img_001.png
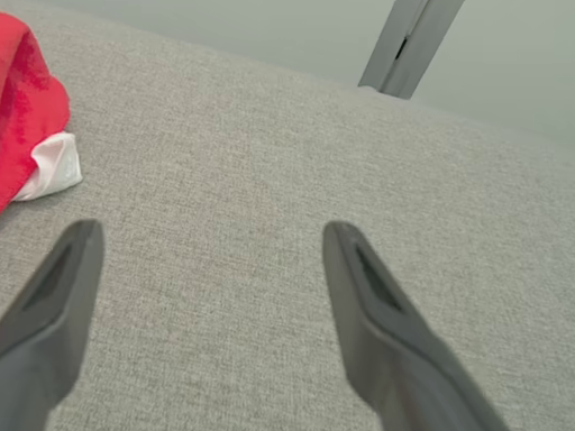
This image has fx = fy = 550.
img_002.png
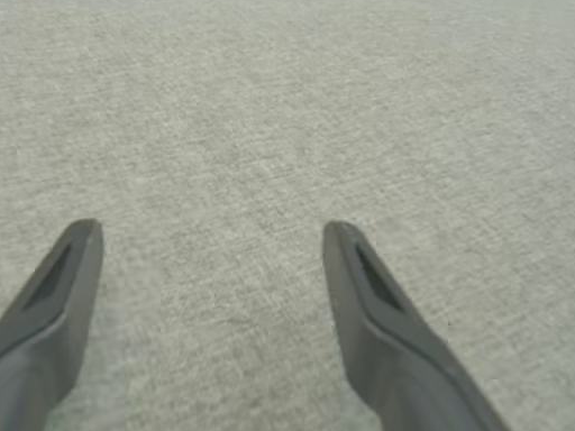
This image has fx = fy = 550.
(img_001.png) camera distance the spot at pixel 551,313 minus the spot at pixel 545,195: -9.5 cm
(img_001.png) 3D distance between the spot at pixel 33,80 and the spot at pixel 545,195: 32.0 cm
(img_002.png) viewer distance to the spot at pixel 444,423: 7.3 cm
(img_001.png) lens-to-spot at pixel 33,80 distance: 25.1 cm
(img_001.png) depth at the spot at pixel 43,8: 39.2 cm
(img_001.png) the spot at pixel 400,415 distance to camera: 7.6 cm
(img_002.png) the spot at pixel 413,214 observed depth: 14.7 cm
